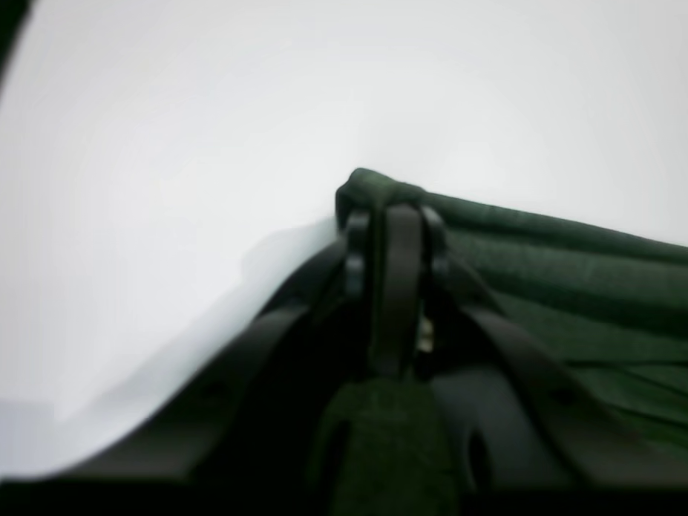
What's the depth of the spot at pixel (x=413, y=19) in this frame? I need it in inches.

8.3

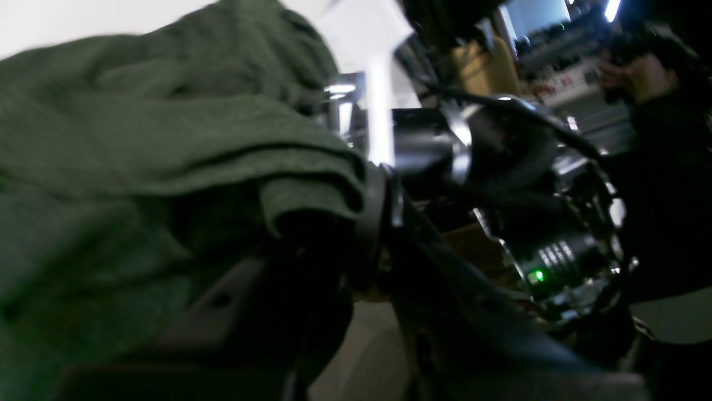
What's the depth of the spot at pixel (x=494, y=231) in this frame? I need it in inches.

7.7

